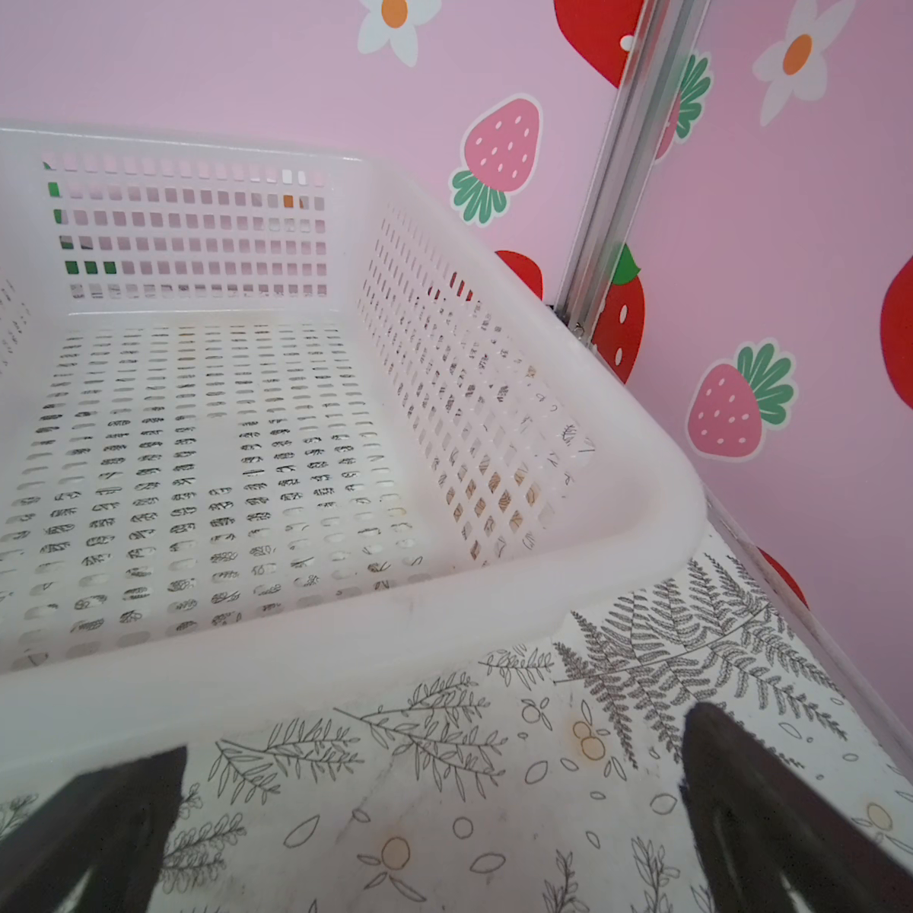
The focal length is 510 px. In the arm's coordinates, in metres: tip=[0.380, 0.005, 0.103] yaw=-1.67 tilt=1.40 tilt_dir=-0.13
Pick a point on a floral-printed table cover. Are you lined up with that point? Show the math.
Floral-printed table cover: pixel (485, 787)
Going straight down, the gripper lands at: (385, 896)
Error right in the picture: about 0.032 m
Error up in the picture: about 0.028 m
Picture right, in the arm's axes = (cos(yaw), sin(yaw)) = (cos(-1.67), sin(-1.67)) = (-0.099, -0.995)
Picture up, in the arm's axes = (-sin(yaw), cos(yaw)) = (0.995, -0.099)
Move = error right * picture right + error up * picture up = 0.032 * (-0.099, -0.995) + 0.028 * (0.995, -0.099) = (0.025, -0.035) m
Goal = tip + move = (0.380, 0.005) + (0.025, -0.035) = (0.405, -0.030) m
Distance to move = sqrt(0.025^2 + (-0.035)^2) = 0.043 m
Lined up (within 0.02 m)? 0.043 >= 0.02, so no
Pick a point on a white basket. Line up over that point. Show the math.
White basket: pixel (39, 464)
Going straight down, the gripper lands at: (385, 896)
Error right in the picture: about -0.173 m
Error up in the picture: about 0.146 m
Picture right, in the arm's axes = (cos(yaw), sin(yaw)) = (cos(-1.67), sin(-1.67)) = (-0.099, -0.995)
Picture up, in the arm's axes = (-sin(yaw), cos(yaw)) = (0.995, -0.099)
Move = error right * picture right + error up * picture up = -0.173 * (-0.099, -0.995) + 0.146 * (0.995, -0.099) = (0.162, 0.158) m
Goal = tip + move = (0.380, 0.005) + (0.162, 0.158) = (0.542, 0.163) m
Distance to move = sqrt(0.162^2 + 0.158^2) = 0.226 m
Lined up before the move (within 0.02 m)? 0.226 >= 0.02, so no
